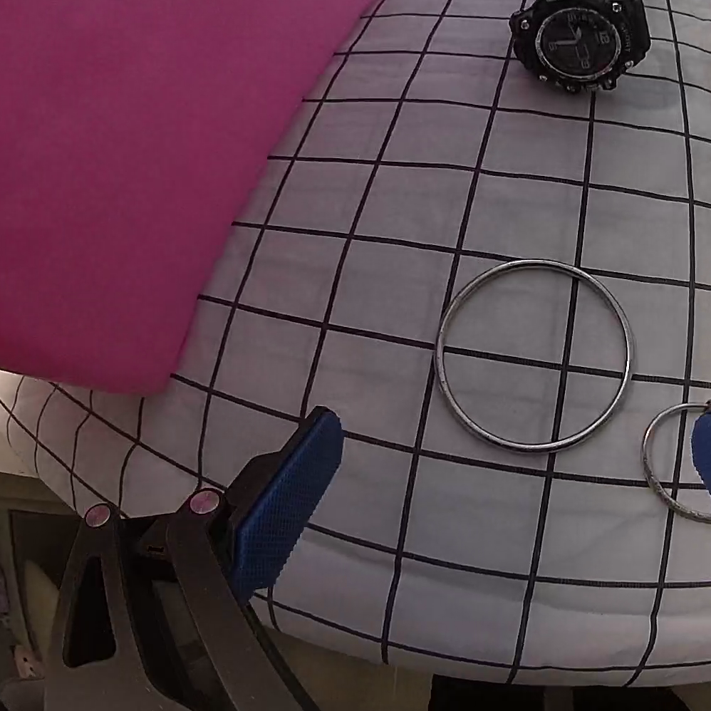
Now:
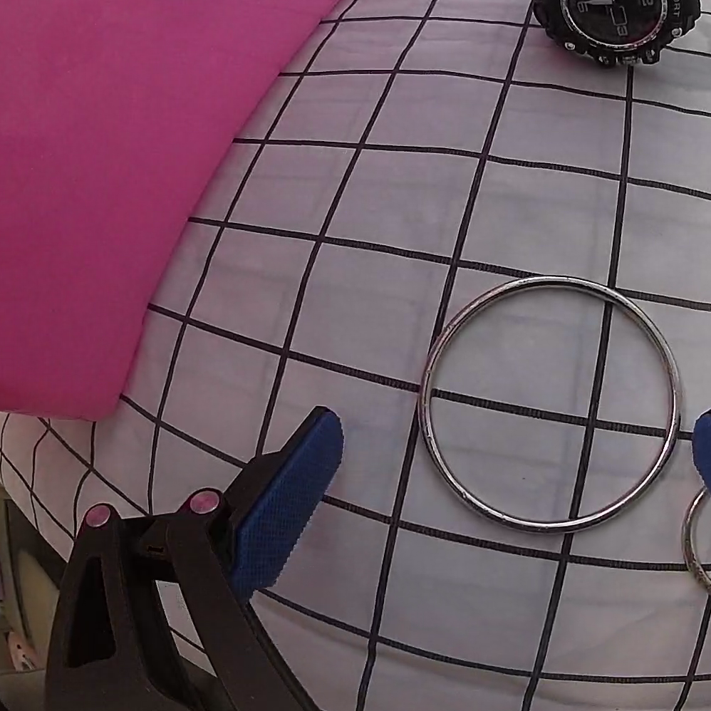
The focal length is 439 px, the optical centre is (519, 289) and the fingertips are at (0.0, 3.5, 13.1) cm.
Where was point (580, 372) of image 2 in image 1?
[555, 330]
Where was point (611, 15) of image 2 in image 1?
[576, 52]
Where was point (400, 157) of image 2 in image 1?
[409, 171]
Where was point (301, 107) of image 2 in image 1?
[324, 129]
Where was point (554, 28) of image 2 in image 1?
[530, 64]
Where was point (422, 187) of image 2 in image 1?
[429, 195]
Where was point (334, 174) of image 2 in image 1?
[357, 186]
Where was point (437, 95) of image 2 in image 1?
[436, 120]
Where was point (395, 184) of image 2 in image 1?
[407, 193]
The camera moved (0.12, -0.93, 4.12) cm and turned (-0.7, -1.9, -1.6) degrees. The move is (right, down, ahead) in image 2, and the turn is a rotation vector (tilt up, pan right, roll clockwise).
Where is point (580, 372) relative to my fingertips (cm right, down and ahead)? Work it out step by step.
Same point in image 1: (555, 330)
Lens distortion: small
Corrected for the turn = (555, 330) rotated by (0.7, 1.9, 1.6) degrees = (569, 326)
Parallax in y = 326 − 372 = -46 px
Pixels from centre = 326 − 289 = 37 px
Depth = (focal length × move down − pixels from centre × move ahead) ÷ parallax = (439 × (-0.93) − 37 × 4.12) ÷ (-46) = (-408.27 − 152.44) ÷ (-46) = -560.71 ÷ (-46) = 12.2 cm
Right of the camera = (x − centre x) × depth ÷ focal length = (580 − 519) × 12.2 ÷ 439 = 1.7 cm
Down from the camera = (y − centre y) × depth ÷ focal length = (372 − 289) × 12.2 ÷ 439 = 2.3 cm
Offset = (right, down, depth) − fingertips = (1.7, 2.3, 12.2) − (0.0, 3.5, 13.1) = (1.7, -1.2, -0.9) cm
Between the fingers? maybe
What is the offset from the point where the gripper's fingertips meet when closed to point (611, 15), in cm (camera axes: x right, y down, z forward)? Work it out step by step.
Same point in image 1: (576, 52)
Lens distortion: too large to triangulate
Depth ≈ 13.6 cm
Right of the camera ≈ 3.4 cm
Down from the camera ≈ -10.1 cm
Offset = (right, down, depth) − fingertips = (3.4, -10.1, 13.6) − (0.0, 3.5, 13.1) = (3.4, -13.6, 0.5) cm
Between the fingers? no
